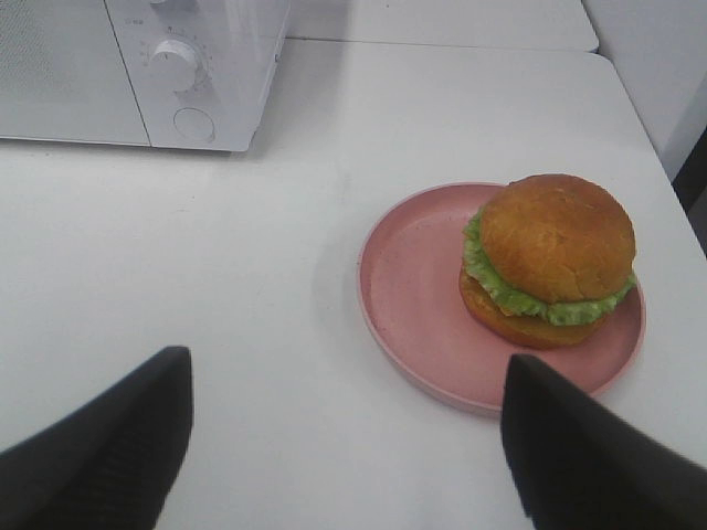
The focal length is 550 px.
Operator: Taking leftward in the camera view as positive, is the sideways position of the burger at (551, 255) minus that of the gripper negative or positive?
Robot: Negative
Operator: To slide the burger at (551, 255) toward the centre of the photo, which side of it should I push, left or right?
Robot: Right
